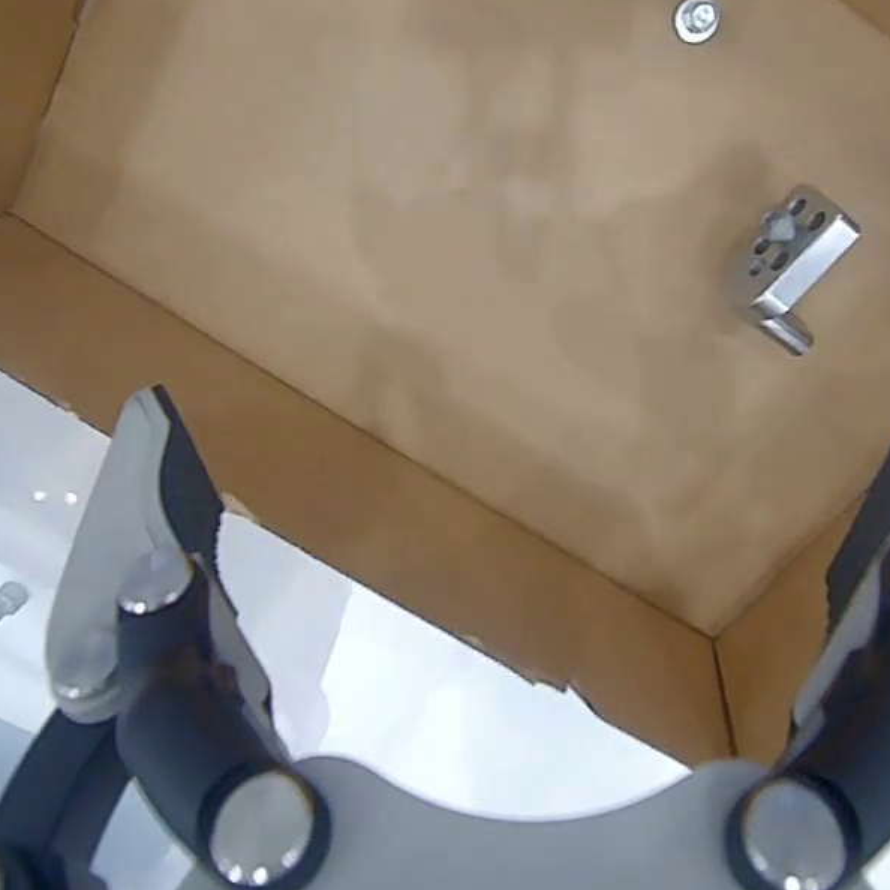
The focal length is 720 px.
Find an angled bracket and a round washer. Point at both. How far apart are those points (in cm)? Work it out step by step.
Angled bracket: pixel (796, 268), depth ≈ 20.5 cm
Round washer: pixel (692, 20), depth ≈ 20.4 cm
Difference across the image ≈ 7.7 cm
Depth difference = 20.5 - 20.4 = 0.1 cm
Straight-line distance = √(difference across the image² + depth difference²) = √(7.7² + 0.1²) = 7.7 cm
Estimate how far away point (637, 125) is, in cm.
21.8
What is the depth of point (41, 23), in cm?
20.2
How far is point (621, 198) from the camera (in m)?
0.226
